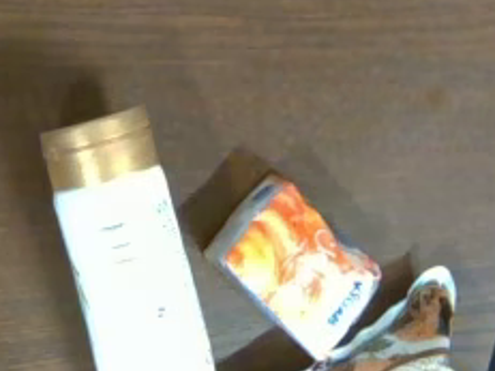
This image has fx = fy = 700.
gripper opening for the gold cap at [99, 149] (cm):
2.6
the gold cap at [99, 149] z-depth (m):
0.287
